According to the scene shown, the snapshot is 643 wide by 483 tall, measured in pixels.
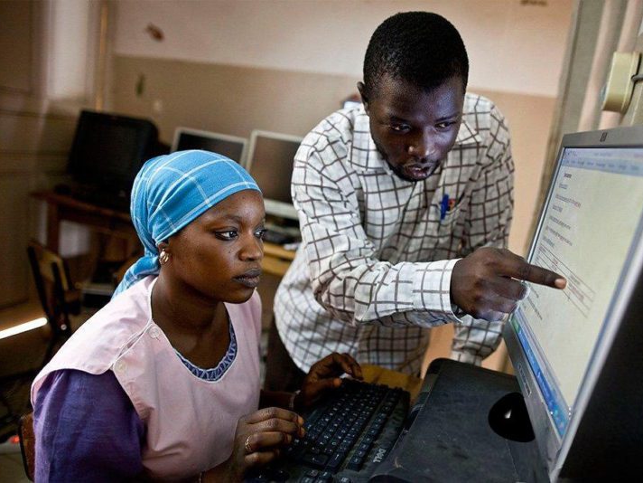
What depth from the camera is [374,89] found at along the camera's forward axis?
88cm

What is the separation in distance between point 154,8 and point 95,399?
3382 millimetres

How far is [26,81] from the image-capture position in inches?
121

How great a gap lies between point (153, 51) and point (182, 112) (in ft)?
1.50

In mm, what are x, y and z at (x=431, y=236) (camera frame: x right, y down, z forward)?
(240, -11, 1104)

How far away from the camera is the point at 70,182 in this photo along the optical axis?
3.54 meters

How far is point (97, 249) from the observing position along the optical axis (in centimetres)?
380

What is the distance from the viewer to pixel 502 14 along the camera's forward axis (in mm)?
2473

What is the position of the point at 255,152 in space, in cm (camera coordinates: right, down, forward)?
(-37, -50, 286)

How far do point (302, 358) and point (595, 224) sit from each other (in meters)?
0.86

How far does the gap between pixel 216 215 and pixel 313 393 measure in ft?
1.19

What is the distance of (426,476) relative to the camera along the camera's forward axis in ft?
1.78

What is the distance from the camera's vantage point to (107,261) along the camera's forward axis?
10.5 feet

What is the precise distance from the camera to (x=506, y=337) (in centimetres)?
83

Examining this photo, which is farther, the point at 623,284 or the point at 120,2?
the point at 120,2

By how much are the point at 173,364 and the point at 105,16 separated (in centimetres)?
344

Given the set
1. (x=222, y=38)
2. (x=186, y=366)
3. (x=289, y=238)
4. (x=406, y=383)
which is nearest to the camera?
(x=186, y=366)

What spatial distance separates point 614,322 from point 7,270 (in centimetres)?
355

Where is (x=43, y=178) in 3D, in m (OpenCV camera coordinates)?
(-1.82, -0.41, 3.37)

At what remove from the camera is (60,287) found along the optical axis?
2.17 meters

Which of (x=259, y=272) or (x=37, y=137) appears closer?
(x=259, y=272)

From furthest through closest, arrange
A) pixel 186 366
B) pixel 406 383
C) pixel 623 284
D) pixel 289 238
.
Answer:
1. pixel 289 238
2. pixel 406 383
3. pixel 186 366
4. pixel 623 284

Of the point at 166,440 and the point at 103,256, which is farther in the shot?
the point at 103,256
